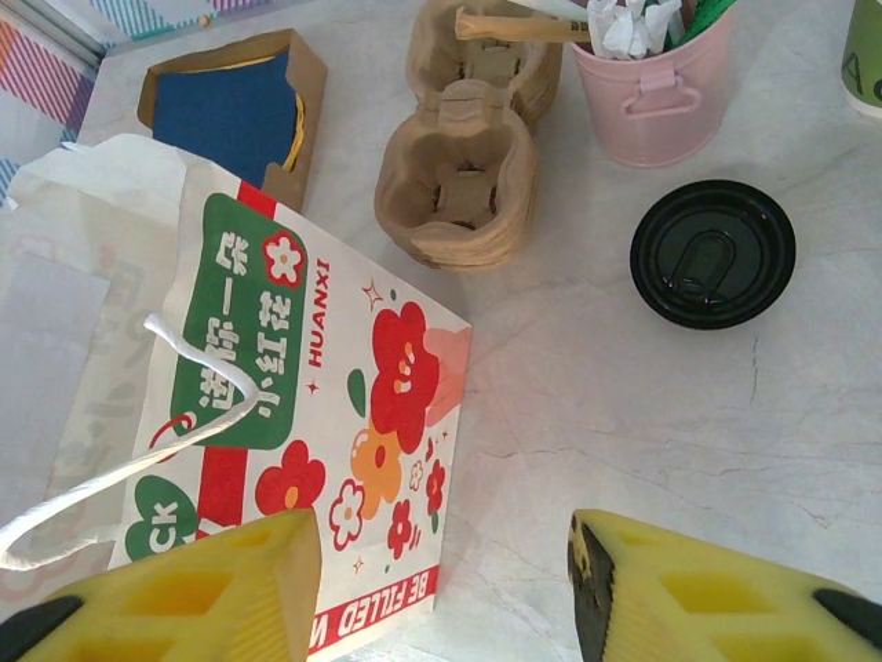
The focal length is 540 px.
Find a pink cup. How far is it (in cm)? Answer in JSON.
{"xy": [656, 106], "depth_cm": 33.0}
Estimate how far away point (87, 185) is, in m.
0.253
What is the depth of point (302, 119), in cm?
52.1
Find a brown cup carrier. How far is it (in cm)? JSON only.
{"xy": [455, 199], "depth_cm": 40.4}
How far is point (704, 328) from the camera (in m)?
0.327
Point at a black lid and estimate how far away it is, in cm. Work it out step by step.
Location: (714, 244)
Opposite edges: (713, 181), (713, 328)
Span in the image = 328 - 181 = 147 px
Real span ≈ 8.9 cm
Distance from the camera = focal length · real span / span in the image = 540 · 8.9 / 147 = 32.7 cm
